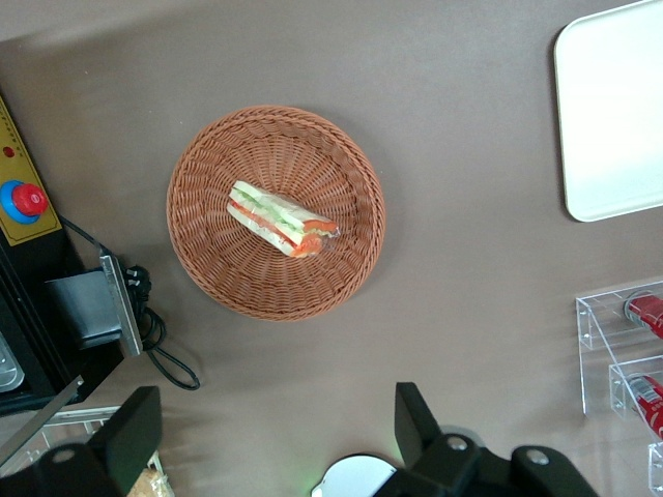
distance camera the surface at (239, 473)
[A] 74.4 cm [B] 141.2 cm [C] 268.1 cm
A
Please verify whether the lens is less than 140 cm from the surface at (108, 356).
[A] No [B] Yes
B
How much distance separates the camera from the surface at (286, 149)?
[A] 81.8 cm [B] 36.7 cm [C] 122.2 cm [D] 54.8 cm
D
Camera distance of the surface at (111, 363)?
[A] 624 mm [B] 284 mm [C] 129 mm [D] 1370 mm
A
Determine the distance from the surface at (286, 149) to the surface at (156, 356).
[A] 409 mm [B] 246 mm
A
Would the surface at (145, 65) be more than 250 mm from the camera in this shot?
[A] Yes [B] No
A
